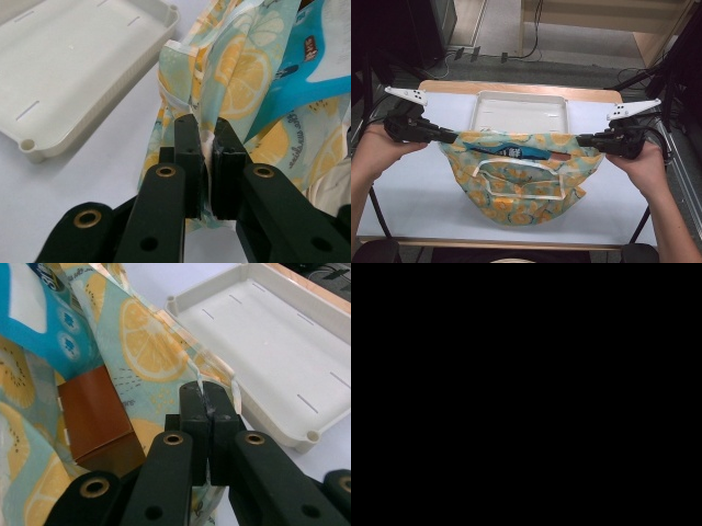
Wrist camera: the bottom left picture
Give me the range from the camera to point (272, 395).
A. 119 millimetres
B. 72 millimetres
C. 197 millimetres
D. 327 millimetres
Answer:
D
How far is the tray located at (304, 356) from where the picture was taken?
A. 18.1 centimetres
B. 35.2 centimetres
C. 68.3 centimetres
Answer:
B
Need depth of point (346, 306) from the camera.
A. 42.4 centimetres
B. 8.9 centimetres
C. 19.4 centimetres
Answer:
A
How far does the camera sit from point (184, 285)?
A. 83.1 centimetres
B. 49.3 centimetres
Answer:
B
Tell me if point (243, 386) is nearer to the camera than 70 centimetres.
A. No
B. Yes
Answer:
B
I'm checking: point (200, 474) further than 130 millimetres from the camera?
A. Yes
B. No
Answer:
B
